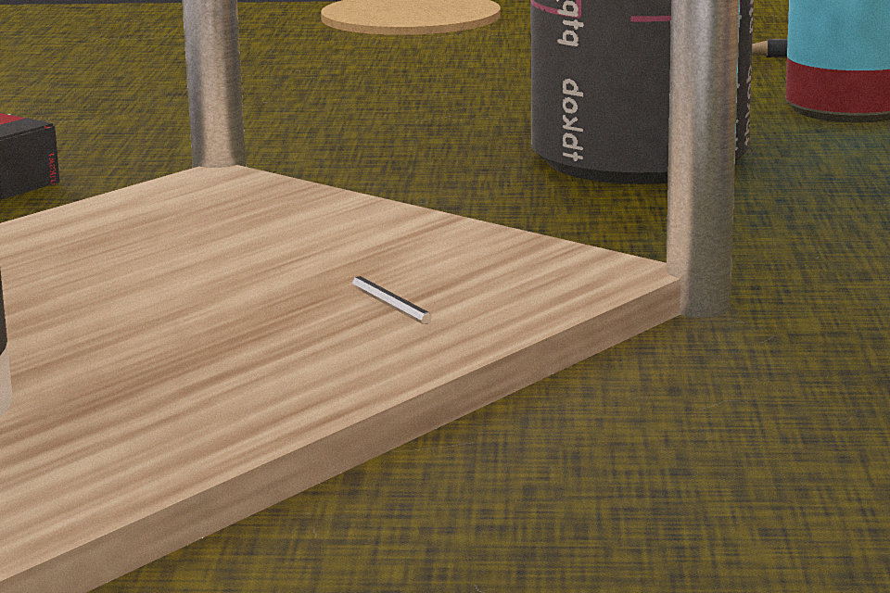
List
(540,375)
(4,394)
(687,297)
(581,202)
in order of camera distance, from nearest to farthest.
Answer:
1. (4,394)
2. (540,375)
3. (687,297)
4. (581,202)

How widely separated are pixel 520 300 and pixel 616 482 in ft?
0.337

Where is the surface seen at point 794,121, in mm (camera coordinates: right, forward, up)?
(141, 793, 70)

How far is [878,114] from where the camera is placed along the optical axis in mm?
785

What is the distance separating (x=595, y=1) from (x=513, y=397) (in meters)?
0.215

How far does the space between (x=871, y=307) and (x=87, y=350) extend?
9.00 inches

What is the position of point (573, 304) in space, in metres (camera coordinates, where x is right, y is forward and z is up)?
(0.036, 0.554, -0.002)

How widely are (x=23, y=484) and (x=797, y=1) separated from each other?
446mm

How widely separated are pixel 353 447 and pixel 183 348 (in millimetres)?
73

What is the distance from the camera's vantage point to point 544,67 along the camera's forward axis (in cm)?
71.3

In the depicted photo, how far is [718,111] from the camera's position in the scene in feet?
1.824

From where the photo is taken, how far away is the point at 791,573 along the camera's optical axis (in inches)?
16.59

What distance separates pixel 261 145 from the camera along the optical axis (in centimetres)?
77.2

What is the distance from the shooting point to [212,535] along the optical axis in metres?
0.444

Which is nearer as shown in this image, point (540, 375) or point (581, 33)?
point (540, 375)

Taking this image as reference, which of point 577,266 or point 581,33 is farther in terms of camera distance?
point 581,33

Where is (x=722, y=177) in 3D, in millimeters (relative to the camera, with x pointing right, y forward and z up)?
(79, 563, 34)

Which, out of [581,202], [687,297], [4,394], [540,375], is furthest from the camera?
[581,202]

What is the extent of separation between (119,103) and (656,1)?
269 millimetres

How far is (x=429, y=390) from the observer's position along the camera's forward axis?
49.5 centimetres

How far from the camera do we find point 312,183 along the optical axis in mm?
678

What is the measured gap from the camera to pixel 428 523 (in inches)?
17.61

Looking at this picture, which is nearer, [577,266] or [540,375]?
[540,375]
